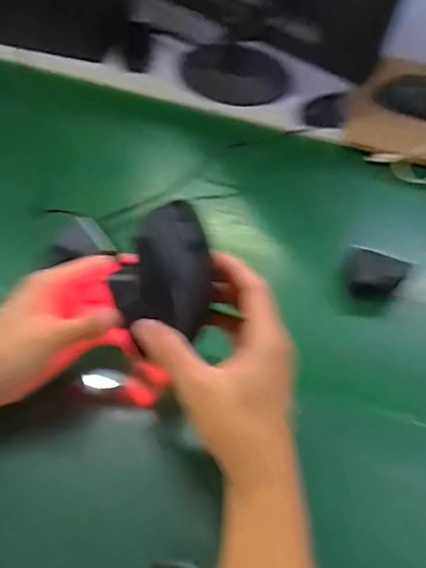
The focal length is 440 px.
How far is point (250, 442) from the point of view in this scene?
275 millimetres

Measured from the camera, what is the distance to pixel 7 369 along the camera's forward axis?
0.32 meters

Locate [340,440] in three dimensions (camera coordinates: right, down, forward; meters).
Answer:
(0.145, 0.178, 0.506)

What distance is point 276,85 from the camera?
69.3cm

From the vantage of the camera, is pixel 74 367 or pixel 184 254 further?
pixel 74 367

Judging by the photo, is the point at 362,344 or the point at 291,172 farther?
the point at 291,172

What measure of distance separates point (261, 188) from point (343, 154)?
0.12m

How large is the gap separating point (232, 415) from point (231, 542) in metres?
0.08

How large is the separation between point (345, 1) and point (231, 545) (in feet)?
2.06

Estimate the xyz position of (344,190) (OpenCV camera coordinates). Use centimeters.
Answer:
(19.1, -13.6, 64.6)

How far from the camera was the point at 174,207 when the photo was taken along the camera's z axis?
28.8 centimetres

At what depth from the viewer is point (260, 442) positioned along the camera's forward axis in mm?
274

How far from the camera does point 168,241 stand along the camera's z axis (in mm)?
281

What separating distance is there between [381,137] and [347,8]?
171 millimetres

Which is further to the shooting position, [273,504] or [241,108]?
[241,108]

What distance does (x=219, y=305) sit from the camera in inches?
14.06

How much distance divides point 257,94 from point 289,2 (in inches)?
5.82

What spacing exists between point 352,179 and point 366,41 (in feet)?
0.61

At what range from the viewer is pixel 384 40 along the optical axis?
24.13 inches

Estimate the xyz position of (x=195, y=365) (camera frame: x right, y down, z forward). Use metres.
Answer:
(-0.011, 0.052, 0.284)

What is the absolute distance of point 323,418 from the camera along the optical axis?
51.5 centimetres

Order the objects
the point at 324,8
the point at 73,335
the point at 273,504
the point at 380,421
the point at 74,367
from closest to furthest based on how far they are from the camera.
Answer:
1. the point at 273,504
2. the point at 73,335
3. the point at 74,367
4. the point at 380,421
5. the point at 324,8

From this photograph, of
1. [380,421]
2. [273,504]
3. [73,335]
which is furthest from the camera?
[380,421]
